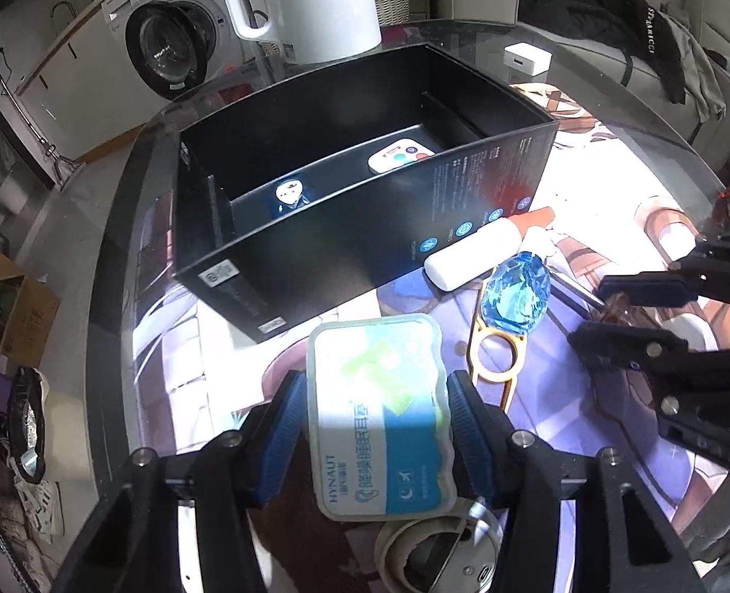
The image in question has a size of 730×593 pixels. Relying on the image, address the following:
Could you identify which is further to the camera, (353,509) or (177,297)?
(177,297)

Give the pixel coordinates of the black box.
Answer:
[359,230]

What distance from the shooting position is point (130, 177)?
29.0 cm

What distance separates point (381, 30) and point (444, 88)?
13.48 inches

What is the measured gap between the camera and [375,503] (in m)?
0.097

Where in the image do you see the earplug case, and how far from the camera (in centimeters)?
[379,415], 10.8 centimeters

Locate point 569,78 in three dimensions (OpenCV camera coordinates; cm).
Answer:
(25.3, -27.5, 26.3)

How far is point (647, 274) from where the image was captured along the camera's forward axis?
0.368ft

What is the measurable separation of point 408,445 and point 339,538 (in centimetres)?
6.3

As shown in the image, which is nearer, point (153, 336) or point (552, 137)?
point (552, 137)

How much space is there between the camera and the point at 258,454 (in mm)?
75

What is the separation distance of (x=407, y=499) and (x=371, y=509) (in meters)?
0.014

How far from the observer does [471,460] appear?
83 millimetres

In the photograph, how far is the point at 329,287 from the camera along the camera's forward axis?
14.5cm

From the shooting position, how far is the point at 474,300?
0.154 meters

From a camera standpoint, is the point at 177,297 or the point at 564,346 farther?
the point at 177,297

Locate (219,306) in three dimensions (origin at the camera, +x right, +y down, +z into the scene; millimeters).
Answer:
(-59, 4, 120)

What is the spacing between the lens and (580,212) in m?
0.170

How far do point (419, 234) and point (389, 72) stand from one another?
125 millimetres
